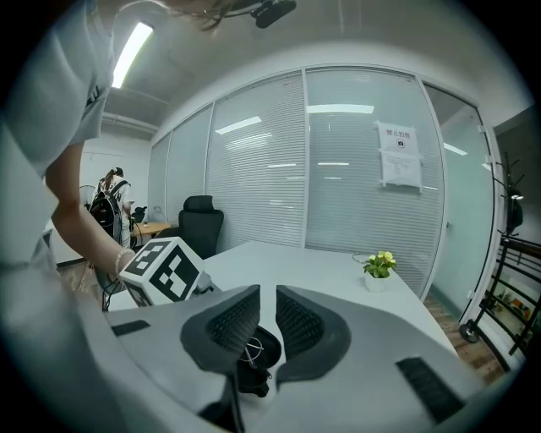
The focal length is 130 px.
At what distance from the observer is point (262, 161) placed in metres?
0.99

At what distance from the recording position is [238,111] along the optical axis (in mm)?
1043

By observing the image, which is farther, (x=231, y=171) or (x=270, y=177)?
(x=231, y=171)

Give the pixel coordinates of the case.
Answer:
(258, 359)

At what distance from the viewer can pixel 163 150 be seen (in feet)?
5.48

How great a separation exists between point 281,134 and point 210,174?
810 mm

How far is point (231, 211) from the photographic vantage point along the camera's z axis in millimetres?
1160

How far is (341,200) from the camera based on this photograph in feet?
2.64

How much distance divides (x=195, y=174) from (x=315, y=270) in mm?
1536

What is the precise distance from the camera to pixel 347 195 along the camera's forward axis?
78.7cm

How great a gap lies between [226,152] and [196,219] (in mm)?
710

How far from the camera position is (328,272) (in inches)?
21.71

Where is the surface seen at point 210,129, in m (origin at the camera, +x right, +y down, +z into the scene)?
(-0.676, -1.019, 1.197)

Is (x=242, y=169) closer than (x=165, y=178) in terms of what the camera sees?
Yes

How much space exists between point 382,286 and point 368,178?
26.95 inches

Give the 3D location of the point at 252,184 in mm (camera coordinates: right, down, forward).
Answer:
(-154, -294, 1048)

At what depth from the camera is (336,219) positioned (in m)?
0.83

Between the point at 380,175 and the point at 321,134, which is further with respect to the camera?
the point at 321,134
